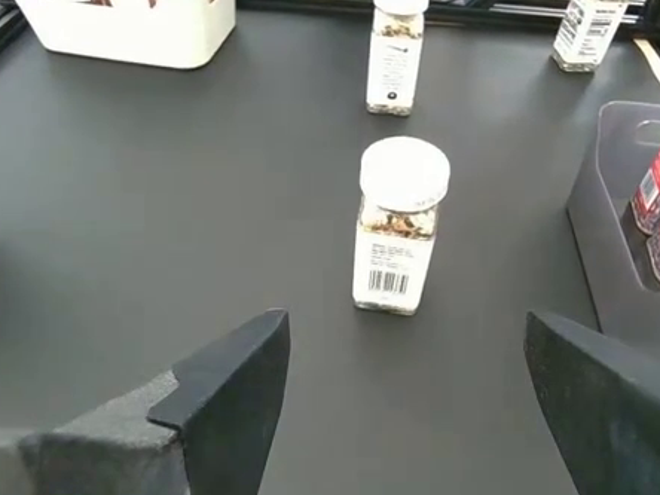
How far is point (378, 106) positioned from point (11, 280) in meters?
0.32

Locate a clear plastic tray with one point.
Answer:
(593, 243)

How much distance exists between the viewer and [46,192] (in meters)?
0.38

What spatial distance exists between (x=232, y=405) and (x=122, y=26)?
0.49 metres

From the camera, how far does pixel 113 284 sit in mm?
323

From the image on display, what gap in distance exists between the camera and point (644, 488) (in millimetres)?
65

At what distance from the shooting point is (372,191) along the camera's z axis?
0.791 ft

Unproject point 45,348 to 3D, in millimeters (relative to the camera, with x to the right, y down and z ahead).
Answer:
(-167, 60, 293)

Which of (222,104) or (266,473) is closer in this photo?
(266,473)

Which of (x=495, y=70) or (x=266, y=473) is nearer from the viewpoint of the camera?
(x=266, y=473)

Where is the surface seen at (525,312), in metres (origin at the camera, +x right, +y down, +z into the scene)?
(0.129, 0.043, 0.309)

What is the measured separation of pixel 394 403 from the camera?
0.27 metres

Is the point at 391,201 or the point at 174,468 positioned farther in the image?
the point at 391,201

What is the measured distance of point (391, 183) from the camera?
0.784 feet

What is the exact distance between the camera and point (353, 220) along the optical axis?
362mm

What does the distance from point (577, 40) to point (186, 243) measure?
1.427 ft

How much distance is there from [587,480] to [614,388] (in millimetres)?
21

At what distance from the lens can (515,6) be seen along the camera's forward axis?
1.879 feet
